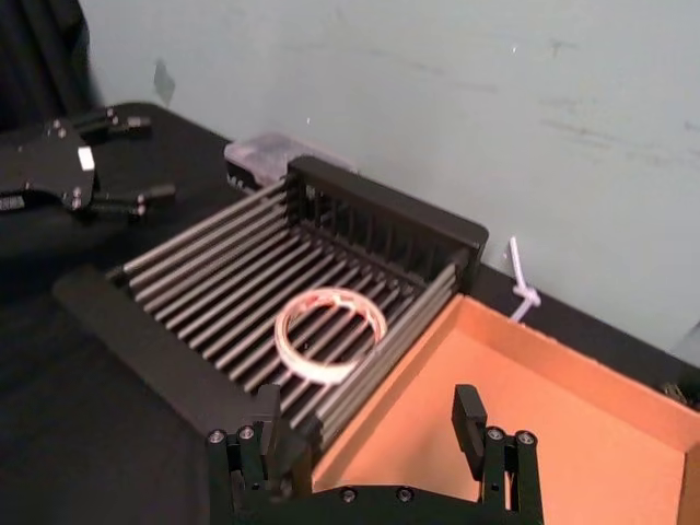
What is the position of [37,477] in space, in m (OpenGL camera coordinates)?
(-0.205, -0.136, -0.278)

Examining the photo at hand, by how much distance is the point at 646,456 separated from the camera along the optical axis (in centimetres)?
30.6

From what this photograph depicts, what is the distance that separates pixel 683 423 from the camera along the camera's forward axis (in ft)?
0.99

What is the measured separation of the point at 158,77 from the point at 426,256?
60.2 cm

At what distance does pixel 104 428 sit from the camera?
0.30m

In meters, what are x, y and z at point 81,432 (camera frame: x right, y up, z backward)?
(-0.192, -0.116, -0.302)

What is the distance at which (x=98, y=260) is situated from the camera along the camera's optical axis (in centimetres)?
44.3

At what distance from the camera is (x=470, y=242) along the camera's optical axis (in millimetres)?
348

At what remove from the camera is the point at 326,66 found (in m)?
0.49

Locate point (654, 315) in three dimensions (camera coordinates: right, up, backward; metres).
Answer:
(0.272, -0.042, -0.384)

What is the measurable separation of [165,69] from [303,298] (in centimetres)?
54.7

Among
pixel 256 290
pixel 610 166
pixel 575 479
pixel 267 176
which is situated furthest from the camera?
pixel 267 176

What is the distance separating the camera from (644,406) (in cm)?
31.2

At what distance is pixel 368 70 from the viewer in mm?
453

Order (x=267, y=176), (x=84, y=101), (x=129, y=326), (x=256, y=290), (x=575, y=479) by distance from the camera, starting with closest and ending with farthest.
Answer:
(x=129, y=326), (x=575, y=479), (x=256, y=290), (x=267, y=176), (x=84, y=101)

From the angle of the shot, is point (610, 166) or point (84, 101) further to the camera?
point (84, 101)

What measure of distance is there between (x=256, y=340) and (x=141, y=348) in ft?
0.38

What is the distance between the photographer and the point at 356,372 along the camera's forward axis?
258 millimetres

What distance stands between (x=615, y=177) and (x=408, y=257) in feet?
0.60

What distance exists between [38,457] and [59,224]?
295mm

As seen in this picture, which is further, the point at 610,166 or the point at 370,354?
the point at 610,166

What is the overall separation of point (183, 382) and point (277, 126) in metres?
0.44

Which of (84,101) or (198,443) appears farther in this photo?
(84,101)
